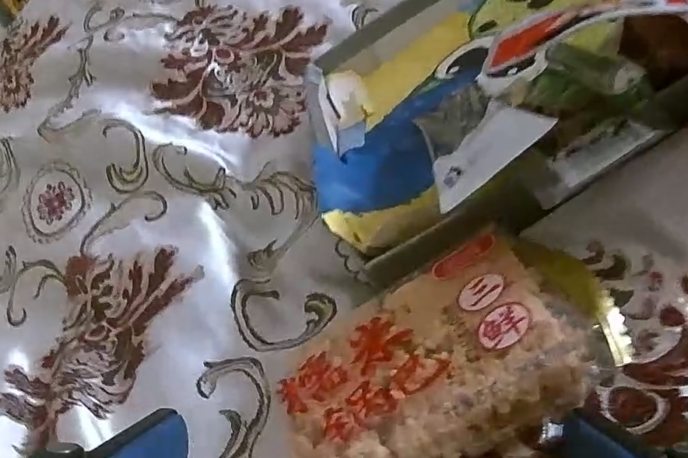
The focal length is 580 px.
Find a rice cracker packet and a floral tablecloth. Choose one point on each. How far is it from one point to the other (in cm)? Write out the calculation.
Rice cracker packet: at (431, 368), depth ≈ 15.4 cm
Floral tablecloth: at (96, 143), depth ≈ 40.5 cm
Offset across the image ≈ 26.2 cm
Depth offset = 40.5 - 15.4 = 25.1 cm
Total distance = √(offset across the image² + depth offset²) = √(26.2² + 25.1²) = 36.3 cm
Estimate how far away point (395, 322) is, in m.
0.18
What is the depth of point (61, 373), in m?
0.28
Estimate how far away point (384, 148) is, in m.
0.31
